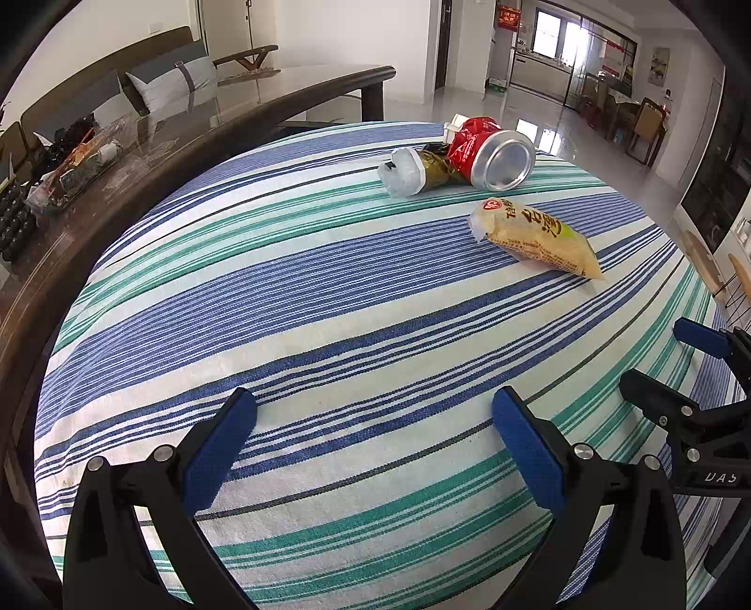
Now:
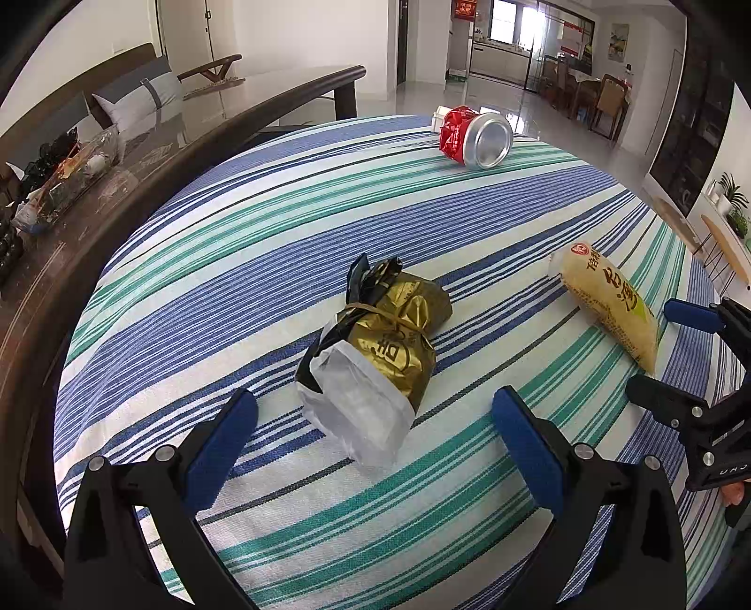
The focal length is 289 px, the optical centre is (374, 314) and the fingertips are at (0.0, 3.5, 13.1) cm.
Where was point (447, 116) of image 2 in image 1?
[463, 126]
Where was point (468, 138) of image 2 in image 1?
[481, 154]
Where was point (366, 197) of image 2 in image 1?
[371, 211]
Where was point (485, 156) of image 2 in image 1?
[499, 177]
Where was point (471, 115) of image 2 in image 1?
[491, 128]
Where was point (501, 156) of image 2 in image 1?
[518, 179]
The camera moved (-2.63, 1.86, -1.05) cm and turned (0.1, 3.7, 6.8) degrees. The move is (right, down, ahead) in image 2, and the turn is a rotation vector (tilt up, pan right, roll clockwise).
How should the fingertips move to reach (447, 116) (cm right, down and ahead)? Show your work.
Same point in image 1: (463, 126)
Lens distortion: too large to triangulate
Depth: about 20.8 cm
Right of the camera: about 6.5 cm
Down from the camera: about -17.8 cm
From the fingertips = (right, down, depth) - fingertips = (6.5, -17.8, 20.8) - (0.0, 3.5, 13.1) = (6.5, -21.3, 7.7) cm
Would closing now pinch that exact spot? no
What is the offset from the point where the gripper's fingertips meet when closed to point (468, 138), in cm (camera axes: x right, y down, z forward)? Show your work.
Same point in image 1: (481, 154)
Lens distortion: too large to triangulate
Depth: about 19.5 cm
Right of the camera: about 7.6 cm
Down from the camera: about -14.4 cm
From the fingertips = (right, down, depth) - fingertips = (7.6, -14.4, 19.5) - (0.0, 3.5, 13.1) = (7.6, -17.9, 6.4) cm
Would closing now pinch that exact spot? no
